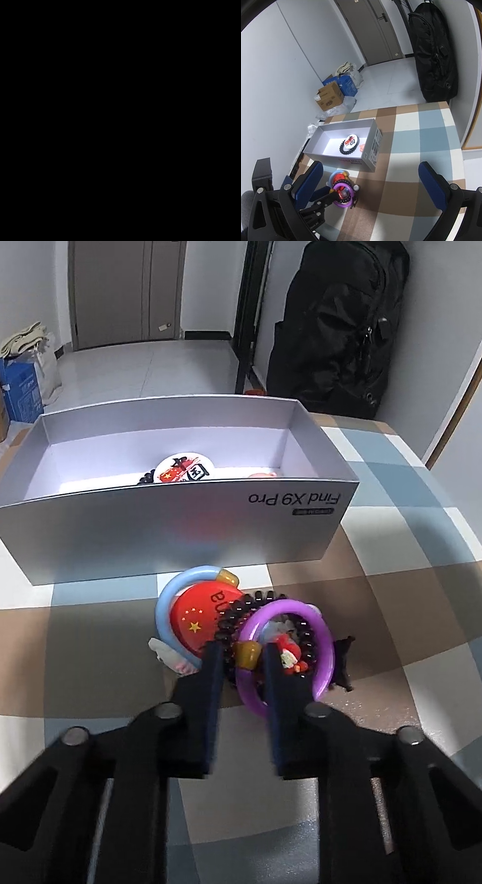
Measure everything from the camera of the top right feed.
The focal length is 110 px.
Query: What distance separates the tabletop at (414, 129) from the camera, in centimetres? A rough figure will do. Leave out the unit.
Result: 24
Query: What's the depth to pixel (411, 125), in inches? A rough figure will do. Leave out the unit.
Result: 10
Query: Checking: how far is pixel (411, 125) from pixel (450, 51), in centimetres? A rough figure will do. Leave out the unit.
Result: 31
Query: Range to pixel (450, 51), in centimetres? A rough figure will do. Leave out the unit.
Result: 24
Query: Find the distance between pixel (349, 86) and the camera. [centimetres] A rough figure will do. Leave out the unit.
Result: 138
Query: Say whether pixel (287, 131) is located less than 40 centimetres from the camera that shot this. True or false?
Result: False.
